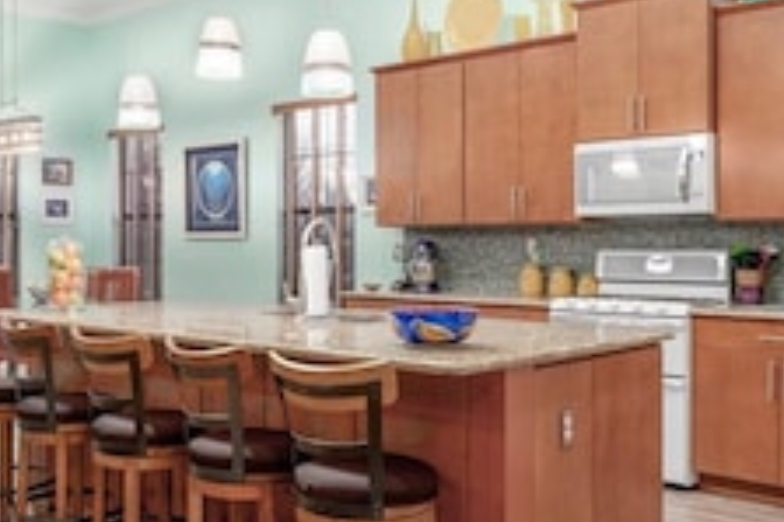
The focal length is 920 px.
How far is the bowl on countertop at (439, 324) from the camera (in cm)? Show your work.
Endpoints: (390, 319), (478, 319)
Actual span: about 27.3 cm
Apparent span = 478 - 390 = 88 px
Distance = focal length * actual span / apparent span = 920 * 27.3 / 88 = 285.4 cm
